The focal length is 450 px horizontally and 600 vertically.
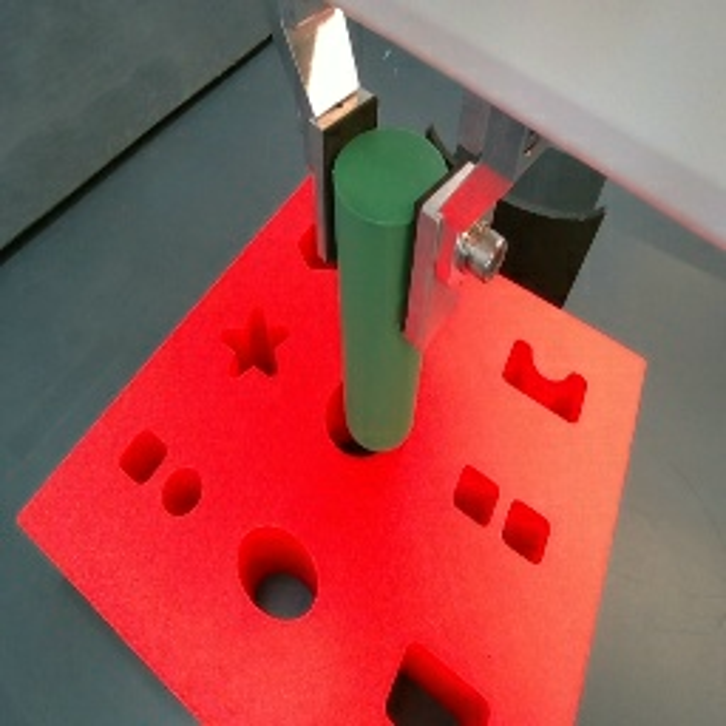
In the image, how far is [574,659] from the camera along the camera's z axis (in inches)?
6.89

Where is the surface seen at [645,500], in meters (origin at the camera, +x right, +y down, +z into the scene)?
(0.171, 0.060, 0.259)

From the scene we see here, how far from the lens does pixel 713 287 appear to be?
1.124ft

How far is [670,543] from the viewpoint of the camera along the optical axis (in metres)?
0.25

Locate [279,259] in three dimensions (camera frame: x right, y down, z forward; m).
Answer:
(-0.045, -0.048, 0.268)

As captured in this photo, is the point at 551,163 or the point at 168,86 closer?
the point at 551,163

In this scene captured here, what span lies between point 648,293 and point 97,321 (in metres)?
0.41

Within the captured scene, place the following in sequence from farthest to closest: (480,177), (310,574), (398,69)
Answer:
(398,69), (310,574), (480,177)

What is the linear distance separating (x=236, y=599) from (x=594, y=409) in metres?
0.19

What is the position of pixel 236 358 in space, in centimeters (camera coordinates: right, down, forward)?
(-6.3, -0.3, 23.9)

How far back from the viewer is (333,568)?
0.19m

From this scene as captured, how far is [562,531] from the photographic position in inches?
7.81

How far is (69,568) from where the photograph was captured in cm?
18.3

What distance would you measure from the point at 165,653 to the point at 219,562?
3.1 cm

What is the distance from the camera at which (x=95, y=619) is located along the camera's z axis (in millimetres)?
220

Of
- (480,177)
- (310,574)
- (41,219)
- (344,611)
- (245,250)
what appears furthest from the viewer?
(41,219)

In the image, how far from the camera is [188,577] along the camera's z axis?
183mm

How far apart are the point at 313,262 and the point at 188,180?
0.16m

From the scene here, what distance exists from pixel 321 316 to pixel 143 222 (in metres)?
0.19

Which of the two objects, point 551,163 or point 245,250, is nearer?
point 245,250

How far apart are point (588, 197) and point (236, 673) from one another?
35.1cm

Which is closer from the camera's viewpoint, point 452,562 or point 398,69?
point 452,562

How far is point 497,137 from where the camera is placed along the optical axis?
0.10 metres
